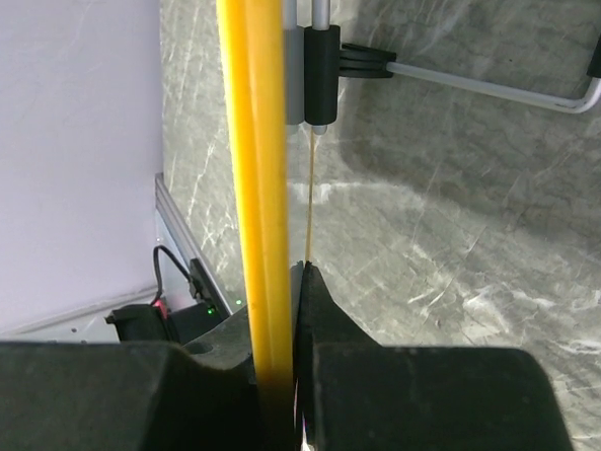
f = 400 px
### From the camera's point of view, is the spot at pixel column 97, row 200 or the spot at pixel column 487, row 72 farther away?
a. the spot at pixel column 487, row 72
b. the spot at pixel column 97, row 200
b.

### Which one is closer up, the spot at pixel column 569, row 416 or the spot at pixel column 55, row 178?
a. the spot at pixel column 55, row 178
b. the spot at pixel column 569, row 416
b.

### Please compute the straight-line distance between the spot at pixel column 183, row 120 and the spot at pixel column 487, row 72.
a. 16.9 inches
b. 9.1 inches
a.

### More than 50 inches between the camera and the spot at pixel column 190, row 193?
a. Yes
b. No
b.

### I'd like the distance from the camera to the spot at pixel column 183, row 120.
a. 39.7 inches
b. 20.6 inches
b.

